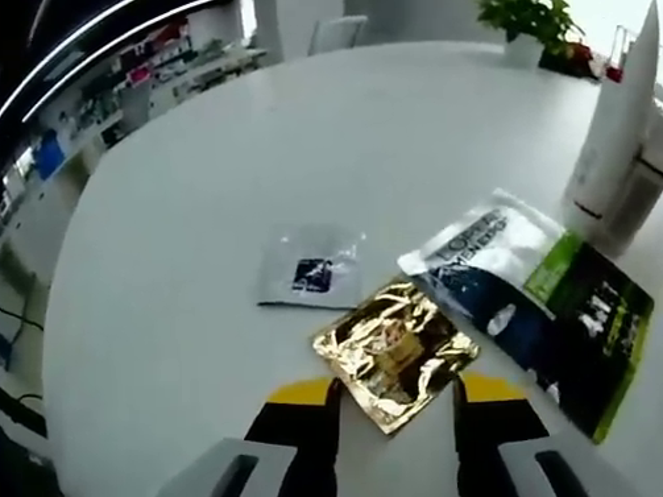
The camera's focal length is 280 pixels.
Check if the round white table at 202,197 is closer to camera than the gold sachet at 393,355. Return a boolean. False
Check if point 545,66 is closer to camera than point 508,396. Return a boolean. False
Check if point 270,191 is closer to camera than point 413,322. Return a boolean. False
